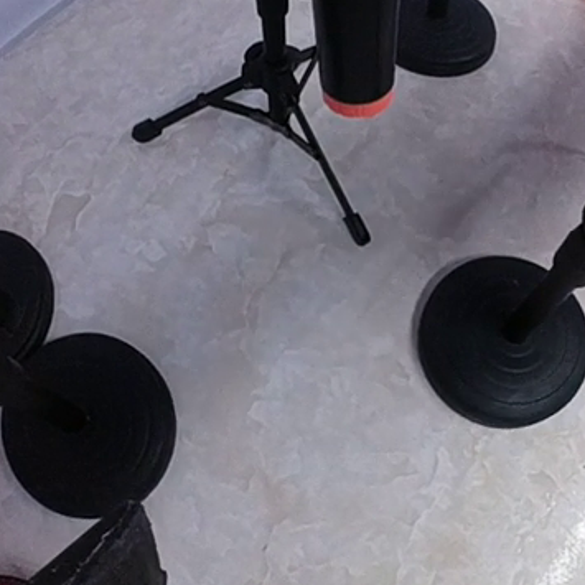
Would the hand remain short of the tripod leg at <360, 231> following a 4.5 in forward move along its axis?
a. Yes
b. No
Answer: a.
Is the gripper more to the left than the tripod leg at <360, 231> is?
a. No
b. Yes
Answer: a.
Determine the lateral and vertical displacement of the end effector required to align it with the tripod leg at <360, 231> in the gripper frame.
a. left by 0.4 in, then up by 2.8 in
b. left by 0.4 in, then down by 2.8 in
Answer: b.
